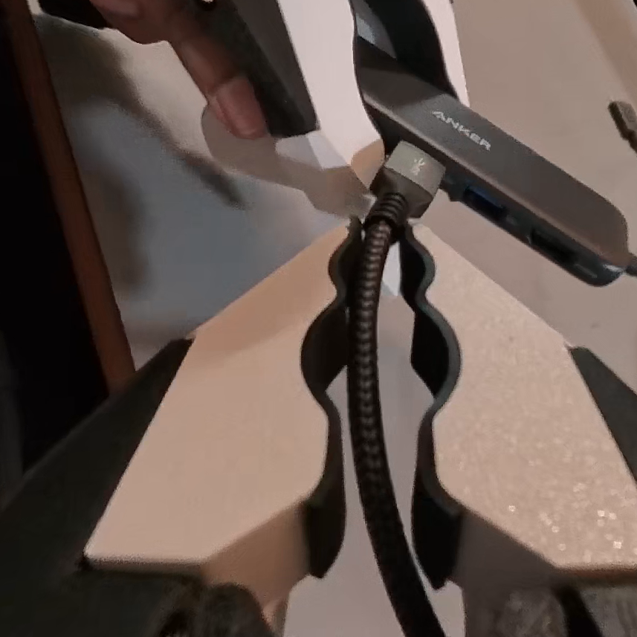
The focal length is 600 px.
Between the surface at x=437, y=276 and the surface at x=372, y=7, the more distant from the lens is the surface at x=372, y=7.
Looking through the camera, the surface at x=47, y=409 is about 23 cm away.
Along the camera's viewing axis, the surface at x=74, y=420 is 23 cm out.
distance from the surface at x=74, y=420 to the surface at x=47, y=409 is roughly 1 cm
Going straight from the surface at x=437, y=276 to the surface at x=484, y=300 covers 1 cm.
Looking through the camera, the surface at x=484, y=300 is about 10 cm away.
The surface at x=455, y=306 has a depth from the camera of 10 cm.
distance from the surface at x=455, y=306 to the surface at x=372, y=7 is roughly 12 cm
